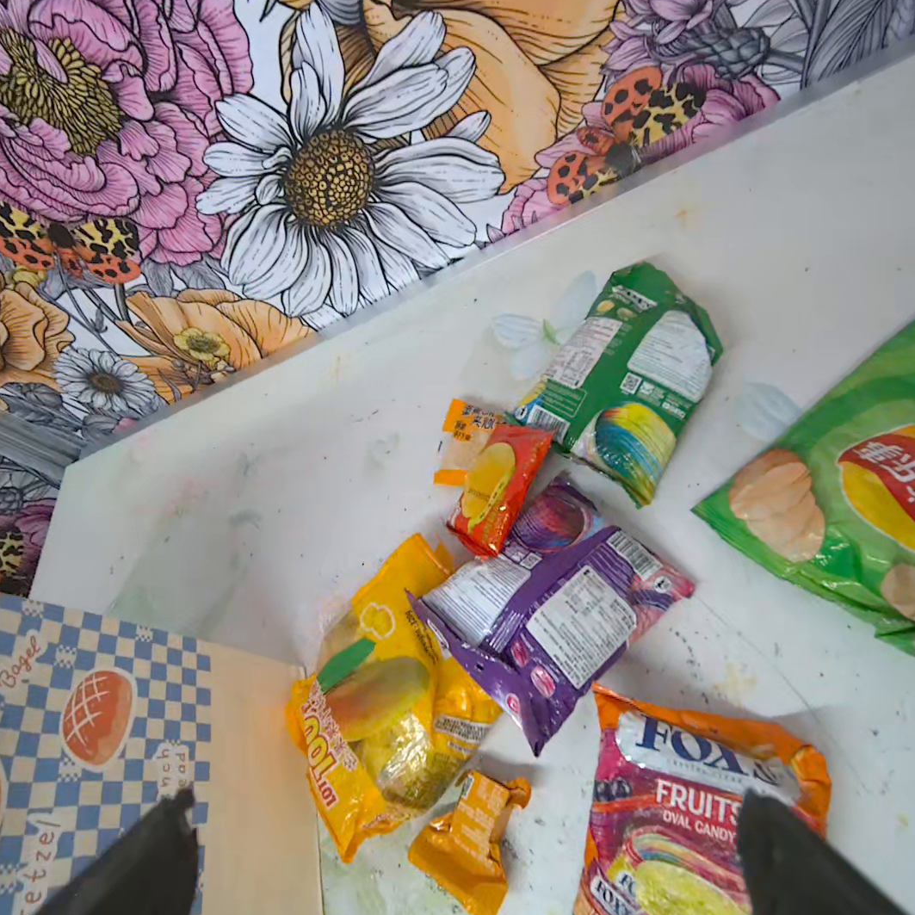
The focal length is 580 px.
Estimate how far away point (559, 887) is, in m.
0.359
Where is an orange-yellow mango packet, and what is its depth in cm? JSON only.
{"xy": [455, 855], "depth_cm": 38.2}
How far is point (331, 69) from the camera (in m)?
0.479
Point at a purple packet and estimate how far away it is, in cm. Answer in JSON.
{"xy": [535, 618], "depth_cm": 36.8}
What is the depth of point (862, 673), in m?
0.327
